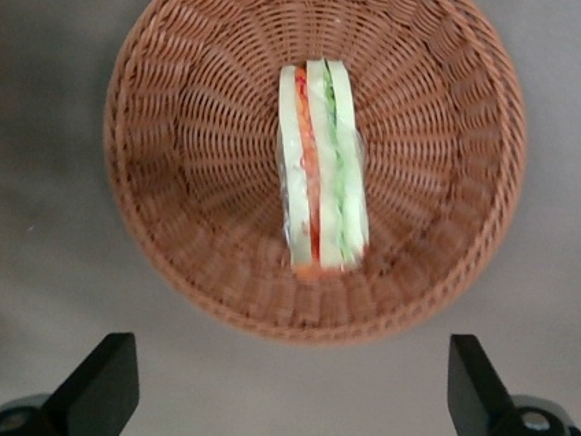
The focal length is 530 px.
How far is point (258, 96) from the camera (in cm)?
40.1
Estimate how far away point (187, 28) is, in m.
0.378
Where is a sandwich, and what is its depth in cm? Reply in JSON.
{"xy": [321, 169], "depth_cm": 33.4}
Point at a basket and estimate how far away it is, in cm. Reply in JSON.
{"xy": [191, 137], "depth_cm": 41.7}
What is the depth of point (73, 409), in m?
0.112
